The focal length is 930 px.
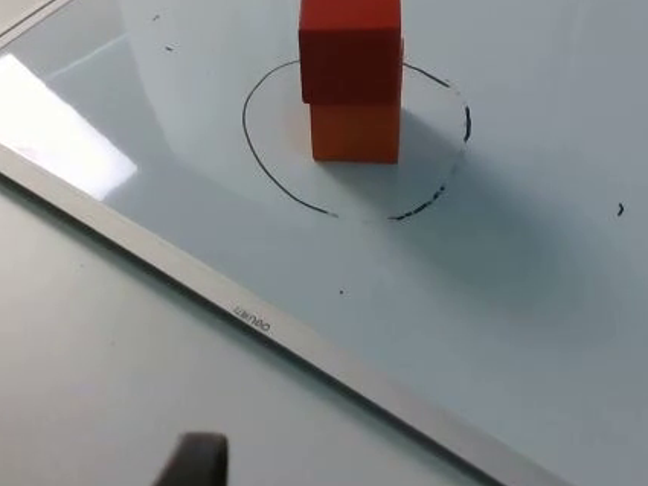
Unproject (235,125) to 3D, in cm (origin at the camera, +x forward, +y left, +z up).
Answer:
(55.8, 5.3, 7.1)

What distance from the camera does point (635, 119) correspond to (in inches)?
21.76

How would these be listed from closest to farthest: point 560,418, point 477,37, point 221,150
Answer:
point 560,418 < point 221,150 < point 477,37

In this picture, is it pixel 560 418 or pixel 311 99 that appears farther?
pixel 311 99

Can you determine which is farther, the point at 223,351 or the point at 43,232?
the point at 43,232

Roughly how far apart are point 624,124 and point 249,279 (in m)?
0.238

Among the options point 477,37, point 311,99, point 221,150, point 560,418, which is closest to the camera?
point 560,418

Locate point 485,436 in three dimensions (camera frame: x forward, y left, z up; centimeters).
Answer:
(42.2, -7.2, -8.7)

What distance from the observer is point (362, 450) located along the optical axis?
424mm

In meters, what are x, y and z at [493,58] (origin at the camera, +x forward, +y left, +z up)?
(0.591, -0.105, 0.115)

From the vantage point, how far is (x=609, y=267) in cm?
48.1

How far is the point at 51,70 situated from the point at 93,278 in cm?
17.8

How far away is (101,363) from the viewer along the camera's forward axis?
1.503 ft

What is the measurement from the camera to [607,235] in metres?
0.495

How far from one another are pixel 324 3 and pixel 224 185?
0.391ft

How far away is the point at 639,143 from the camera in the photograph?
1.769 ft

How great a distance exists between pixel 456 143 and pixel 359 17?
115mm

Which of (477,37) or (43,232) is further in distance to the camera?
(477,37)

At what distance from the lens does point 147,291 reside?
0.486 m

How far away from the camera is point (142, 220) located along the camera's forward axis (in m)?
0.513

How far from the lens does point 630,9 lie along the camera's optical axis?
2.042 feet

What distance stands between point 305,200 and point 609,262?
16.1 centimetres

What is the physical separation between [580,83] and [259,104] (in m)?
0.193
